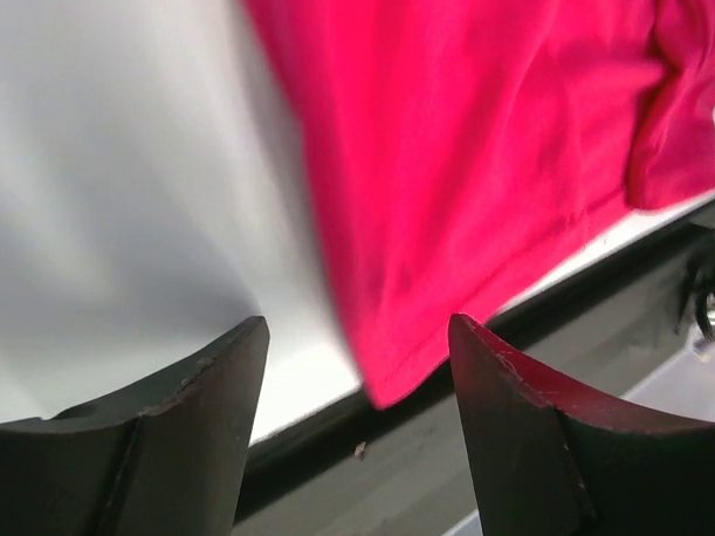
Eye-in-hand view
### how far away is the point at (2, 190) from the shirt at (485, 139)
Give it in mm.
Looks like 142 millimetres.

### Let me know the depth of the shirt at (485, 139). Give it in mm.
It's 163 millimetres away.

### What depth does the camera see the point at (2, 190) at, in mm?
I'd say 102 millimetres.

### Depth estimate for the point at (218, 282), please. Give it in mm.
Looks like 140 millimetres.

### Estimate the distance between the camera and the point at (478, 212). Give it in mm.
It's 179 millimetres away.

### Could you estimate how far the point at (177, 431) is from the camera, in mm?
The point at (177, 431) sits about 73 millimetres away.

